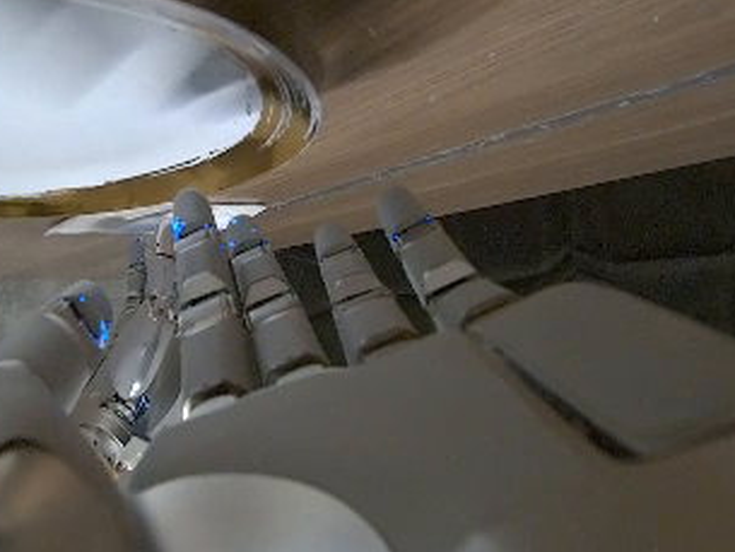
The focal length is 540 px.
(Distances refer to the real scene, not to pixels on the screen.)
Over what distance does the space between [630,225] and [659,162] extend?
0.067m

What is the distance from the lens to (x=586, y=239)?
586mm

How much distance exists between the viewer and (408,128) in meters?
0.303

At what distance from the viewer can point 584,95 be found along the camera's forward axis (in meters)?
0.298

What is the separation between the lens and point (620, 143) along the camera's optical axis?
1.371ft

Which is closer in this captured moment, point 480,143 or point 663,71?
point 663,71

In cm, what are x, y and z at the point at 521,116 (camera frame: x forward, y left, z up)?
(32.0, -7.8, 8.0)

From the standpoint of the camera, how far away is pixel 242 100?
208mm

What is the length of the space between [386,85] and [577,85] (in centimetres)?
9.7

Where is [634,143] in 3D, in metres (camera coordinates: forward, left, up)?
(0.424, -0.172, 0.084)

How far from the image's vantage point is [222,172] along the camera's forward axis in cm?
28.8

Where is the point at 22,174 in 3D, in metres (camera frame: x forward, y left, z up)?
(0.250, 0.183, 0.050)

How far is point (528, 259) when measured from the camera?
24.29 inches

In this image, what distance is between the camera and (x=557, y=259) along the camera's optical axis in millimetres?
600

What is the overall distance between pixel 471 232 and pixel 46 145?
1.653 ft

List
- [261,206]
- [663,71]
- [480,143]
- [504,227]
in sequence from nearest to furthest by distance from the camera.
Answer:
1. [663,71]
2. [480,143]
3. [261,206]
4. [504,227]

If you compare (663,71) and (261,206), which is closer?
(663,71)

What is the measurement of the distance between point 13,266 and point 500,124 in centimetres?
71.3

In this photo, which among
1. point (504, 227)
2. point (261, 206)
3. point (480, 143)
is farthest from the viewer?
point (504, 227)

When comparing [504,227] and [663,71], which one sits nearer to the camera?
[663,71]

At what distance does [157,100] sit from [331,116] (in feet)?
0.309

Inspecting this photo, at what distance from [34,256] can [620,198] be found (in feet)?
2.180

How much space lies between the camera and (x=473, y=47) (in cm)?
21.3
